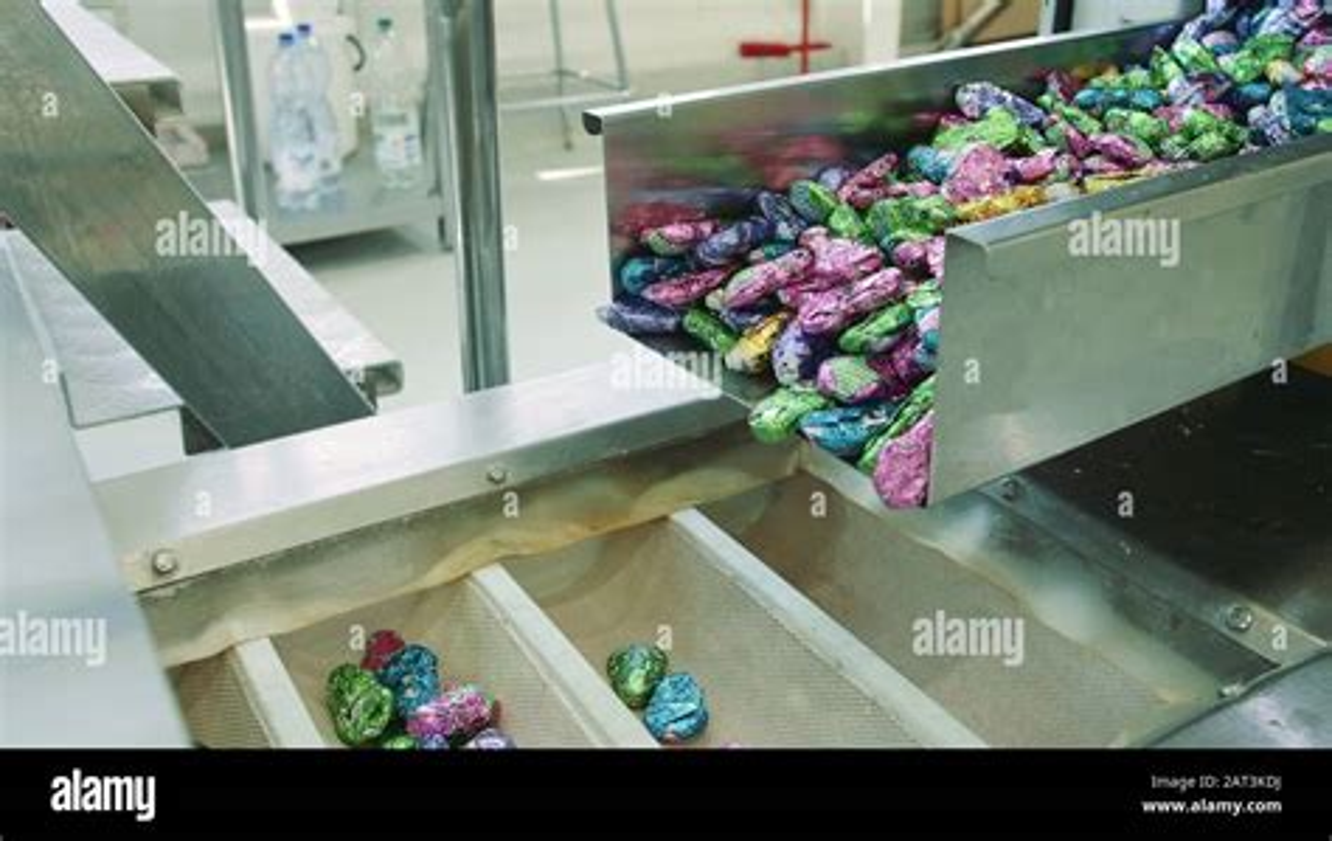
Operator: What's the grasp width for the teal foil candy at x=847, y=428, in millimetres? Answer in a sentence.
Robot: I'd estimate 20 millimetres.
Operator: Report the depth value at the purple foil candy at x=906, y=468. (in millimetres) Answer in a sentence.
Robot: The camera is 702 millimetres from the purple foil candy at x=906, y=468.
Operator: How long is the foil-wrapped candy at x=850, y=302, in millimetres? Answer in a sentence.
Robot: It's 46 millimetres long.
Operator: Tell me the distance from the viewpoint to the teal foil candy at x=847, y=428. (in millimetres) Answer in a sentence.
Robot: It's about 753 millimetres away.
